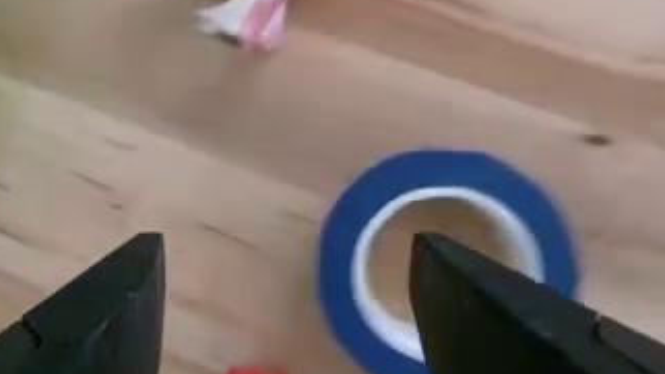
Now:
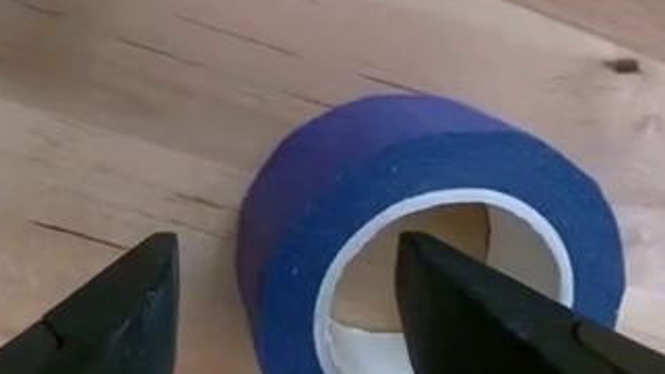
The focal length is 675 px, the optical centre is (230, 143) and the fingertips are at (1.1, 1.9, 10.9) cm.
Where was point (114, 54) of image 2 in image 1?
[256, 124]
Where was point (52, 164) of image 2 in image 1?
[214, 187]
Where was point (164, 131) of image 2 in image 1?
[281, 170]
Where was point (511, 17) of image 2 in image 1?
[506, 105]
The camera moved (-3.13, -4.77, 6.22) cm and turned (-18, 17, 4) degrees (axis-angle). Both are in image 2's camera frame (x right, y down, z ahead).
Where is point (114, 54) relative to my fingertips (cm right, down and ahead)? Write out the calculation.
Match in image 1: (256, 124)
Lens distortion: small
Corrected for the turn = (256, 124) rotated by (18, -17, -4) degrees = (36, -98)
Disparity in y = -98 - 54 = -152 px
Pixels from centre = -98 - 143 = -241 px
Depth = (focal length × move down - pixels from centre × move ahead) / disparity = (675 × (-4.77) - (-241) × 6.22) / (-152) = (-3219.75 - (-1499.02)) / (-152) = -1720.73 / (-152) = 11.3 cm
Right of the camera = (x - centre x) × depth / focal length = (114 - 230) × 11.3 / 675 = -1.9 cm
Down from the camera = (y - centre y) × depth / focal length = (54 - 143) × 11.3 / 675 = -1.5 cm
Offset = (right, down, depth) - fingertips = (-1.9, -1.5, 11.3) - (1.1, 1.9, 10.9) = (-3.0, -3.4, 0.4) cm
Between the fingers? no
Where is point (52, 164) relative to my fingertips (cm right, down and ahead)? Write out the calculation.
Match in image 1: (214, 187)
Lens distortion: small
Corrected for the turn = (214, 187) rotated by (18, -17, -4) degrees = (-4, -25)
Disparity in y = -25 - 164 = -189 px
Pixels from centre = -25 - 143 = -168 px
Depth = (focal length × move down - pixels from centre × move ahead) / disparity = (675 × (-4.77) - (-168) × 6.22) / (-189) = (-3219.75 - (-1044.96)) / (-189) = -2174.79 / (-189) = 11.5 cm
Right of the camera = (x - centre x) × depth / focal length = (52 - 230) × 11.5 / 675 = -3.0 cm
Down from the camera = (y - centre y) × depth / focal length = (164 - 143) × 11.5 / 675 = 0.4 cm
Offset = (right, down, depth) - fingertips = (-3.0, 0.4, 11.5) - (1.1, 1.9, 10.9) = (-4.1, -1.5, 0.6) cm
Between the fingers? maybe
